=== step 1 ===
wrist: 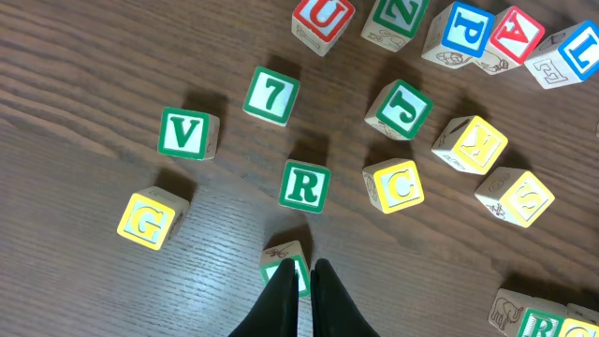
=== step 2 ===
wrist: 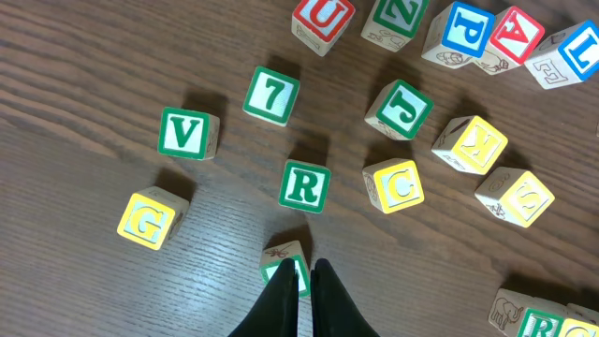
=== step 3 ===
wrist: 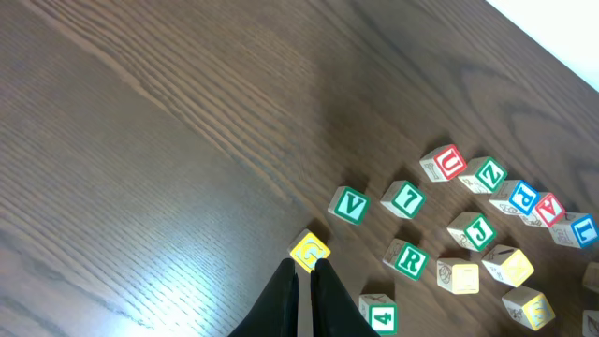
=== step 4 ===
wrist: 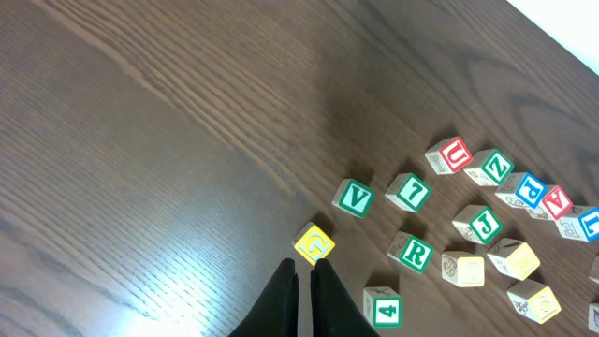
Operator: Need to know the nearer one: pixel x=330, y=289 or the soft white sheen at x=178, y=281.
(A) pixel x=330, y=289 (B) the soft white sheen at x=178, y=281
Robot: (A) pixel x=330, y=289
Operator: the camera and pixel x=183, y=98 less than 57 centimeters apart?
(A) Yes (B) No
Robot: (A) Yes
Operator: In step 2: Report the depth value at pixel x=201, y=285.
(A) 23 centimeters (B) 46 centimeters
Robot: (A) 23 centimeters
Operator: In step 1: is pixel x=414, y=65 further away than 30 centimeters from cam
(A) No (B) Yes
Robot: (A) No
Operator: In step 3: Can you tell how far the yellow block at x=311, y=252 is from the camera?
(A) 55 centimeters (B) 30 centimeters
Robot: (B) 30 centimeters
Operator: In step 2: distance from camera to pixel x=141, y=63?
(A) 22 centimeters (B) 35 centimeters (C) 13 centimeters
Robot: (A) 22 centimeters
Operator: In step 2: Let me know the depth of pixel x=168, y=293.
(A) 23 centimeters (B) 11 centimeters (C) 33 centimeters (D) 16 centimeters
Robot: (A) 23 centimeters
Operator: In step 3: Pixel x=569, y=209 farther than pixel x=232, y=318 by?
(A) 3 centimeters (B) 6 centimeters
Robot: (B) 6 centimeters
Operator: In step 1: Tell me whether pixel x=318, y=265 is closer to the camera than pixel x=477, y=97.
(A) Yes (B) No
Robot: (A) Yes
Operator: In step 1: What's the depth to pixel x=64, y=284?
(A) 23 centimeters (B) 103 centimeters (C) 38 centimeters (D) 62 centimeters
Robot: (A) 23 centimeters
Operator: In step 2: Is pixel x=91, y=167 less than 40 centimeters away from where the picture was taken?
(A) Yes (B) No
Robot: (A) Yes
